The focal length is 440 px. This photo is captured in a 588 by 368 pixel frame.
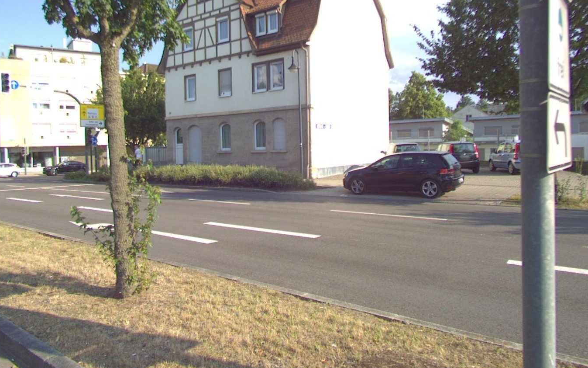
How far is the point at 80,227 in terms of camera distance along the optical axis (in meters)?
9.50

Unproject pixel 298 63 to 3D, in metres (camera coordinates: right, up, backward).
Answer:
(0.22, 5.70, -20.99)

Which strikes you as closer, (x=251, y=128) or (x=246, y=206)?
(x=246, y=206)

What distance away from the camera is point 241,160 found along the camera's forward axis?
23.7 metres

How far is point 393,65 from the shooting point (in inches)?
1107

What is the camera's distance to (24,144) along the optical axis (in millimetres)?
47433

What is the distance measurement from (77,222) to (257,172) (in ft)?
30.5

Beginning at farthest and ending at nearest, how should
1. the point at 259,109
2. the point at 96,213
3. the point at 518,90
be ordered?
the point at 259,109, the point at 518,90, the point at 96,213

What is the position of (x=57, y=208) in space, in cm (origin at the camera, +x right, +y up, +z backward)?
(-793, -80, -1410)

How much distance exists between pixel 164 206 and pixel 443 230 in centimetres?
891

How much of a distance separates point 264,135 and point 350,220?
13.3 meters

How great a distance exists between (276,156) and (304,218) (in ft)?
38.1

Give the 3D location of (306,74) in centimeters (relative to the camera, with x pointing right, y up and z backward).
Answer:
(59, 514, -2075)

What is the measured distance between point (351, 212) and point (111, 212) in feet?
23.1

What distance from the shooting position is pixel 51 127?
50.0 metres

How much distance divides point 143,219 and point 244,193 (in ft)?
25.0

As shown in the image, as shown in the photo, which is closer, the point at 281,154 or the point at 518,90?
the point at 518,90

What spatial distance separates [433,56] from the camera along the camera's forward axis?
14484mm

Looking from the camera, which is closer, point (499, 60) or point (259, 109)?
point (499, 60)

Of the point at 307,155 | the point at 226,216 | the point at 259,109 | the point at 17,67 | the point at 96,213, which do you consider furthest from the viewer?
the point at 17,67

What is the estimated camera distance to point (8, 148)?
4748 centimetres

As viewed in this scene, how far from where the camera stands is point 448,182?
14.1m

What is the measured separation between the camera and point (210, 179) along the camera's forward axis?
20.2 m
